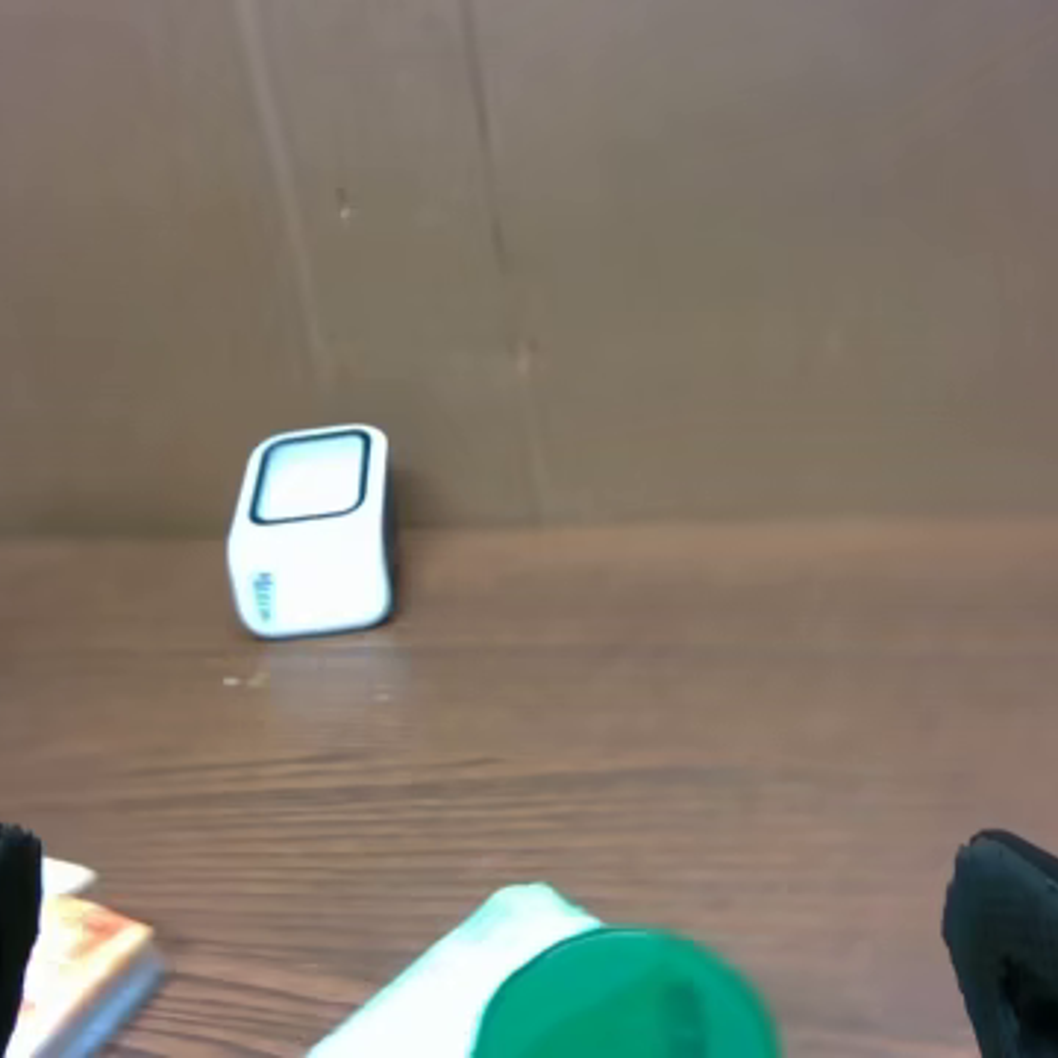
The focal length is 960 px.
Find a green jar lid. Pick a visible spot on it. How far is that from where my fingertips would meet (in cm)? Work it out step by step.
Where the fingertips would meet: at (495, 876), depth ~ 9.5 cm
Green jar lid: at (627, 994), depth ~ 20.9 cm
Forward = object depth - fingertip depth = 20.9 - 9.5 = 11.4 cm
Right of the fingertips ~ 2.9 cm
Down from the fingertips ~ 6.8 cm
Distance = sqrt(forward**2 + right**2 + down**2) = sqrt(11.4**2 + 2.9**2 + 6.8**2) = 13.6 cm
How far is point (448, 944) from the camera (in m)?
0.30
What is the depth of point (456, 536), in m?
0.67
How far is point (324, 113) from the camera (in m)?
0.59
